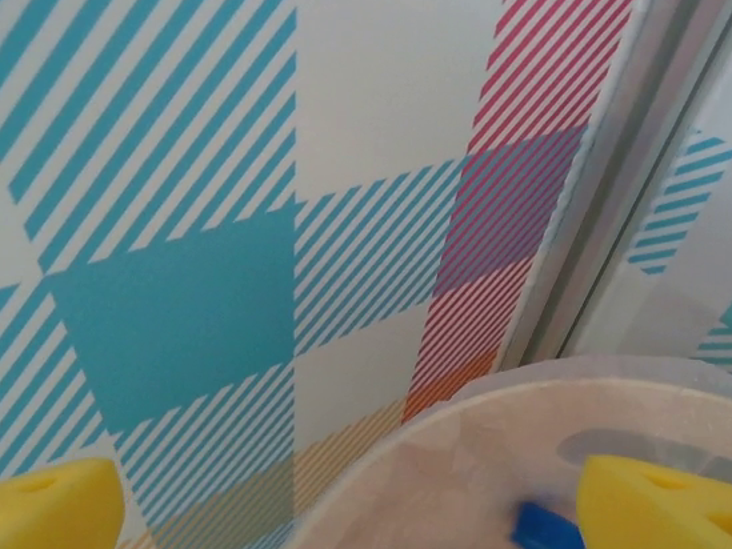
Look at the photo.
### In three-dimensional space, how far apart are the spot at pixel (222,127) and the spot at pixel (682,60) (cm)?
21.3 centimetres

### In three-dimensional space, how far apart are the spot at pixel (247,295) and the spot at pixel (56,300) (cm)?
6.9 centimetres

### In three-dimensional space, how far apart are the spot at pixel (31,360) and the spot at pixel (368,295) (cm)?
14.4 centimetres

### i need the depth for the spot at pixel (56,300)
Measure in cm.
15.9 centimetres

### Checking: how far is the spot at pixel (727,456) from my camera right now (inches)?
7.8 inches

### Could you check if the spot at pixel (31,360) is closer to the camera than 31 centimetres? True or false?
true

